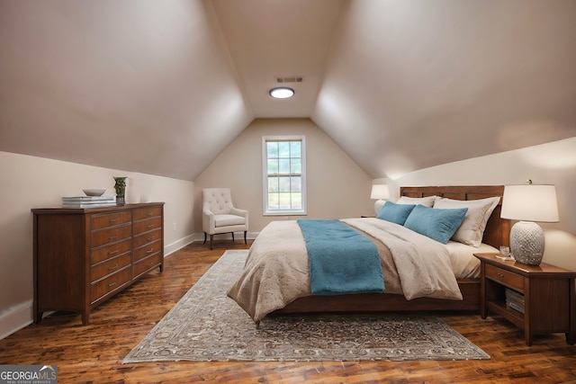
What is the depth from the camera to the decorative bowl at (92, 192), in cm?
238.3
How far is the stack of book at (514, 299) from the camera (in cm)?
193.2
